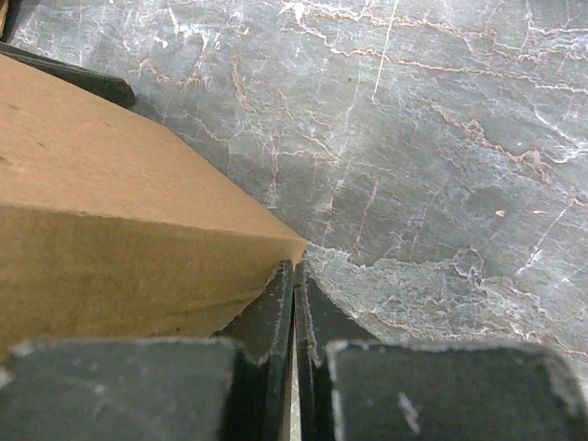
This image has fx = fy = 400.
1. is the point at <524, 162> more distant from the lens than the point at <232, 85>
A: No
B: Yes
A
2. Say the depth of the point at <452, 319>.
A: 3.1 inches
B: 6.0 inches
B
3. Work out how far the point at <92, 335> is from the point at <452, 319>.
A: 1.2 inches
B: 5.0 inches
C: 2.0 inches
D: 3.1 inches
B
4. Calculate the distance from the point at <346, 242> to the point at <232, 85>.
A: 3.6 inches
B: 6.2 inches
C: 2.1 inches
A
